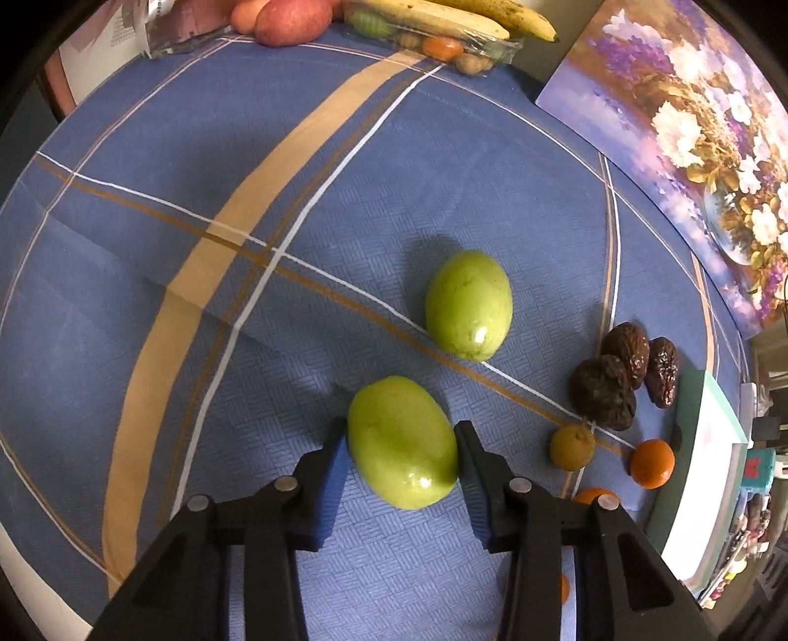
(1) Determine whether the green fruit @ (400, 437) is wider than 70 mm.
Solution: no
